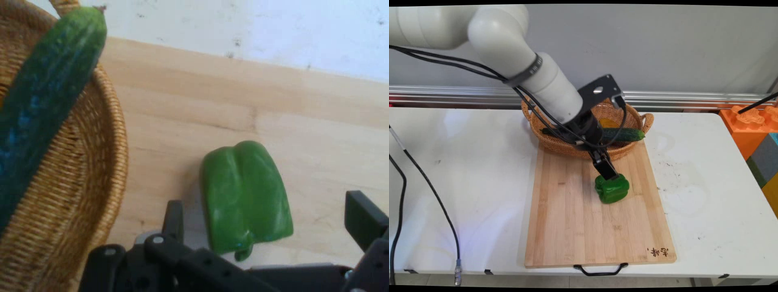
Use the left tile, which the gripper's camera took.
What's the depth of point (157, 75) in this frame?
around 33.9 centimeters

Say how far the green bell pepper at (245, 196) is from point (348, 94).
around 16.2 centimeters

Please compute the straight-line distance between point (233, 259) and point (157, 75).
around 17.6 centimeters

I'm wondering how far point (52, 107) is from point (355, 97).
around 26.4 centimeters

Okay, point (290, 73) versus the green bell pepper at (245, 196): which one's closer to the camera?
the green bell pepper at (245, 196)

